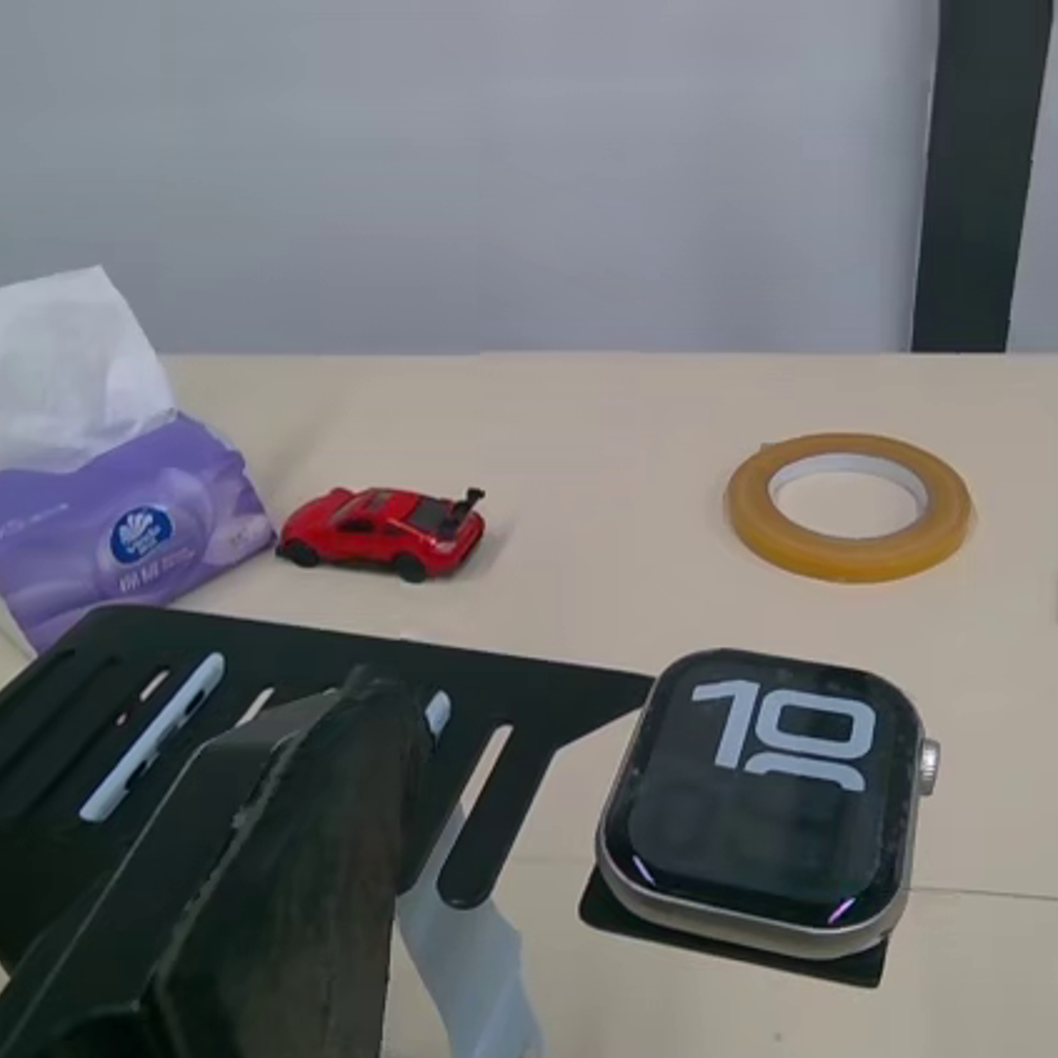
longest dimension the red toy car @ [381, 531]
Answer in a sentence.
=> My estimate is 9.8 centimeters.
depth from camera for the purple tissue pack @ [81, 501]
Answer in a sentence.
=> I'd say 42.1 centimeters.
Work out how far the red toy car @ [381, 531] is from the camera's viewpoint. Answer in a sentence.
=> It's 45.6 centimeters away.
